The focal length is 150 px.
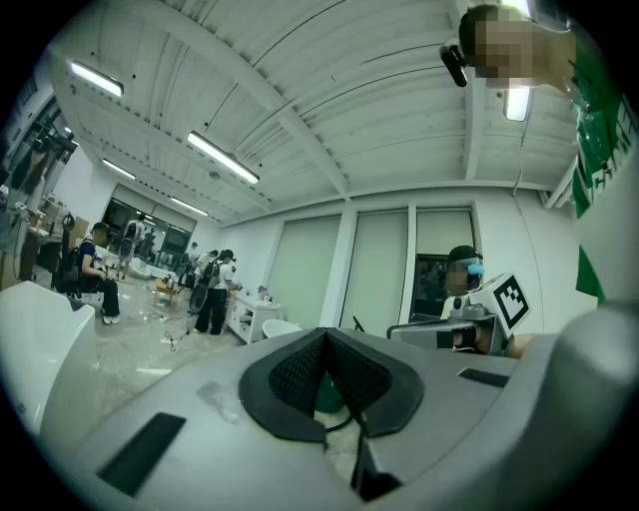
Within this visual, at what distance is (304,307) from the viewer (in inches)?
95.75

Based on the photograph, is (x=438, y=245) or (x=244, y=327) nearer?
(x=438, y=245)

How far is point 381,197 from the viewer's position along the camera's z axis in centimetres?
204.7

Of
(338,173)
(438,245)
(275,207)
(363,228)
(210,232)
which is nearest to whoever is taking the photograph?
(438,245)

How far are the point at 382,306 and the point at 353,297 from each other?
0.42m

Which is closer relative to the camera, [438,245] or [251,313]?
[438,245]

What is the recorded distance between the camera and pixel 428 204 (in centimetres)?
172.7

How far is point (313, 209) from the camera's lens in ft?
9.16

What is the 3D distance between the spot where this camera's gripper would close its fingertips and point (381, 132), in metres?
1.91

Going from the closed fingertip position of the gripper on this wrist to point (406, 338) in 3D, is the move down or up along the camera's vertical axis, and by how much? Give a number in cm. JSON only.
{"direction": "down", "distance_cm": 4.9}

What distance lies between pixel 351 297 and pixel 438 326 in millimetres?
1998

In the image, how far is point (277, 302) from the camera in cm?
278.4

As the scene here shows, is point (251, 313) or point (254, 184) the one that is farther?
point (254, 184)

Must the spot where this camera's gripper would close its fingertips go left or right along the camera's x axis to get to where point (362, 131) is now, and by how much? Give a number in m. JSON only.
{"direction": "right", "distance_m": 0.424}

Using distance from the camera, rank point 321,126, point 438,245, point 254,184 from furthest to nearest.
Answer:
point 254,184 > point 438,245 > point 321,126

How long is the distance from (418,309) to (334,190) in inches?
84.12

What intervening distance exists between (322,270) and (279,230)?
4.996 feet

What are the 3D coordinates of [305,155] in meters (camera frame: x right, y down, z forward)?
(-0.247, -1.372, 1.837)

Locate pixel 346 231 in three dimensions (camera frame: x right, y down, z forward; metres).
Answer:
(0.363, -0.366, 2.251)

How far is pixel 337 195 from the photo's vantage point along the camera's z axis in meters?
2.30

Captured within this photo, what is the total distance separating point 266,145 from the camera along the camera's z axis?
172.6cm

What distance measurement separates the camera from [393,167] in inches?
66.75

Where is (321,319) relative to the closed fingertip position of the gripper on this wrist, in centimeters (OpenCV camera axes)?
(-2.2, 84.5, 187.6)

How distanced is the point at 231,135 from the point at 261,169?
74.3 centimetres

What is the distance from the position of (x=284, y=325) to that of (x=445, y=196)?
2.73 metres

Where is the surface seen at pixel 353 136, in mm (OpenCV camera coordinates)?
(349, -1348, 1427)

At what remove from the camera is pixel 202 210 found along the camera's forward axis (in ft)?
11.94
